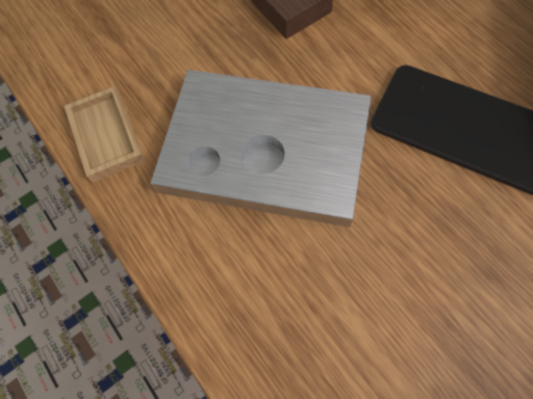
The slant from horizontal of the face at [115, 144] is 0 deg.
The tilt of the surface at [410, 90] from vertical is 90 deg.
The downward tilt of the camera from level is 68 deg.
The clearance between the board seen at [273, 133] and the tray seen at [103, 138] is 2 cm.
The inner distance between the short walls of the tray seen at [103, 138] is 7 cm.
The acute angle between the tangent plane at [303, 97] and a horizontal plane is 0 deg.
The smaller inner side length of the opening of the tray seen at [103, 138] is 4 cm.
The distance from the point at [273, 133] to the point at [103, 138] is 15 cm.
